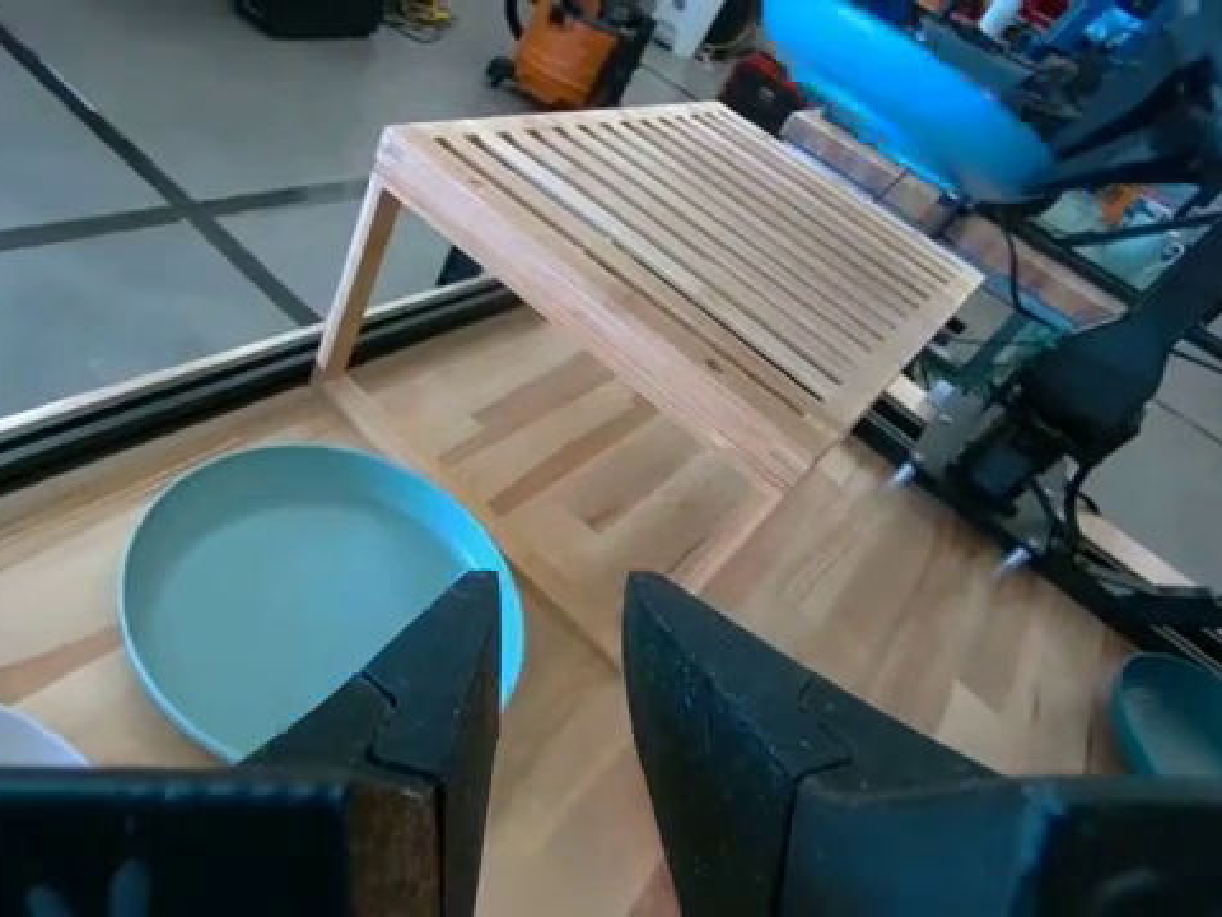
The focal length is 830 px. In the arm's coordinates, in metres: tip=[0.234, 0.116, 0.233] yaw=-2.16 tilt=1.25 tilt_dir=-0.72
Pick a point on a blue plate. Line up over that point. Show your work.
Blue plate: pixel (301, 543)
Where the gripper would land: below the picture
Error right in the picture: about -0.028 m
Error up in the picture: about 0.223 m
Picture right, in the arm's axes = (cos(yaw), sin(yaw)) = (cos(-2.16), sin(-2.16)) = (-0.556, -0.831)
Picture up, in the arm's axes = (-sin(yaw), cos(yaw)) = (0.831, -0.556)
Move = error right * picture right + error up * picture up = -0.028 * (-0.556, -0.831) + 0.223 * (0.831, -0.556) = (0.201, -0.101) m
Goal = tip + move = (0.234, 0.116) + (0.201, -0.101) = (0.435, 0.015) m
Distance to move = sqrt(0.201^2 + (-0.101)^2) = 0.225 m
Already lined up (within 0.02 m)? 0.225 >= 0.02, so no
